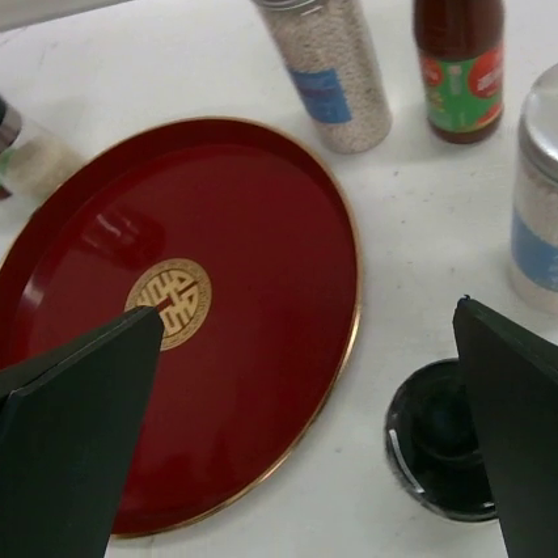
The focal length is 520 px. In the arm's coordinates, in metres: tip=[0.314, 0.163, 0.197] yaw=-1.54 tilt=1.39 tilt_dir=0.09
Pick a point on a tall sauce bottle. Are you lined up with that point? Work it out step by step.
Tall sauce bottle: at (459, 8)
Spot straight below the gripper: (407, 424)
Offset right in the image ≈ 0.065 m
Offset up in the image ≈ 0.185 m
Image right, in the arm's axes = (cos(yaw), sin(yaw)) = (cos(-1.54), sin(-1.54)) = (0.031, -1.000)
Image up, in the arm's axes = (-sin(yaw), cos(yaw)) = (1.000, 0.031)
Move = offset right × image right + offset up × image up = 0.065 × (0.031, -1.000) + 0.185 × (1.000, 0.031) = (0.187, -0.059) m
New position = tip + move = (0.314, 0.163) + (0.187, -0.059) = (0.501, 0.104) m
Length of the move = √(0.187² + (-0.059)²) = 0.196 m
Lined up (within 0.02 m)? 0.196 ≥ 0.02, so no
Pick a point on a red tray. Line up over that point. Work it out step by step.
Red tray: at (208, 220)
Spot straight below the gripper: (407, 424)
Offset right in the image ≈ -0.138 m
Offset up in the image ≈ 0.158 m
Image right, in the arm's axes = (cos(yaw), sin(yaw)) = (cos(-1.54), sin(-1.54)) = (0.031, -1.000)
Image up, in the arm's axes = (-sin(yaw), cos(yaw)) = (1.000, 0.031)
Move = offset right × image right + offset up × image up = -0.138 × (0.031, -1.000) + 0.158 × (1.000, 0.031) = (0.154, 0.143) m
New position = tip + move = (0.314, 0.163) + (0.154, 0.143) = (0.468, 0.306) m
Length of the move = √(0.154² + 0.143²) = 0.210 m
Lined up before moving (within 0.02 m)? 0.210 ≥ 0.02, so no
